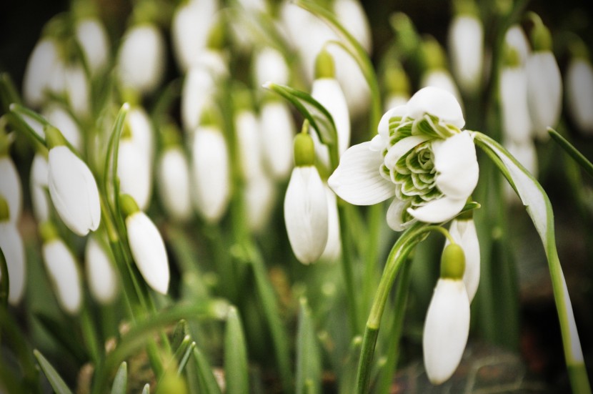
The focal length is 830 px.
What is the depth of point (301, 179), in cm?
18.9
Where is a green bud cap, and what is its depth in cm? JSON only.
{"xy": [452, 262], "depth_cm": 16.3}
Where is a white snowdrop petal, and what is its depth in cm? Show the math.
Position in the image: (446, 330)
Edges: (437, 384), (452, 279)
Apparent span = √((452 - 437)² + (384 - 279)²) = 106 px
Real span ≈ 2.1 cm
Distance = focal length · real span / apparent span = 830 · 2.1 / 106 = 16.4 cm
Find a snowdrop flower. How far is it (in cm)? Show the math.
Position in the image: (414, 162)
Edges: (349, 202), (464, 124)
Apparent span = √((464 - 349)² + (202 - 124)²) = 139 px
Real span ≈ 2.8 cm
Distance = focal length · real span / apparent span = 830 · 2.8 / 139 = 16.7 cm
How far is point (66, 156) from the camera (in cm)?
18.0
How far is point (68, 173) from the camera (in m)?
0.180
